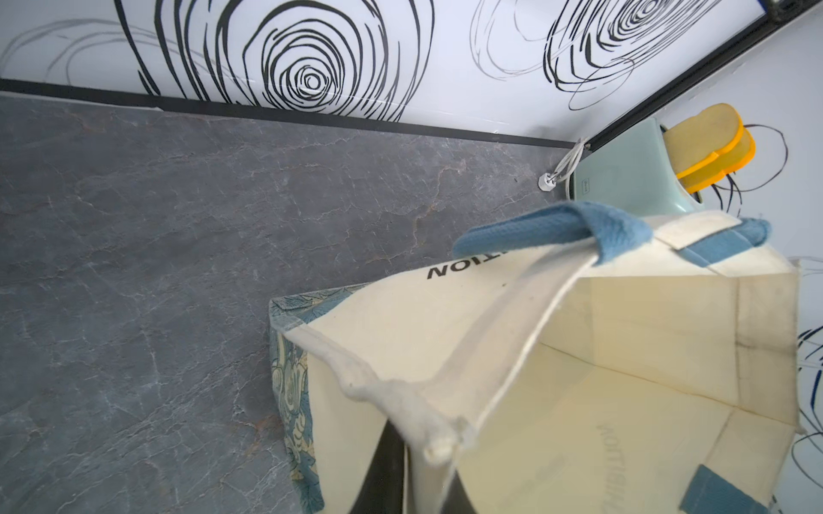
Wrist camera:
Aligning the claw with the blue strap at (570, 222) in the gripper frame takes 5.0 cm right and 5.7 cm up.
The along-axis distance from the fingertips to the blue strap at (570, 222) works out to 2.3 cm.
